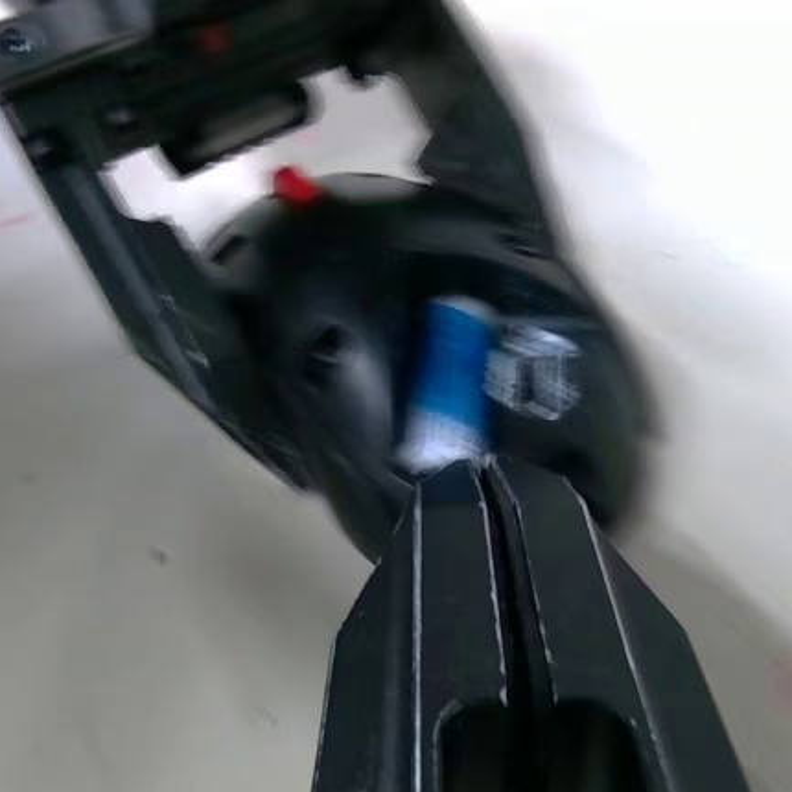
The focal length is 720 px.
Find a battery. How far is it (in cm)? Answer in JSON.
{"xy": [444, 433], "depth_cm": 11.1}
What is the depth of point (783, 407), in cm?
13.1
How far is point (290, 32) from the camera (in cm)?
13.4
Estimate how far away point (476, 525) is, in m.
0.074
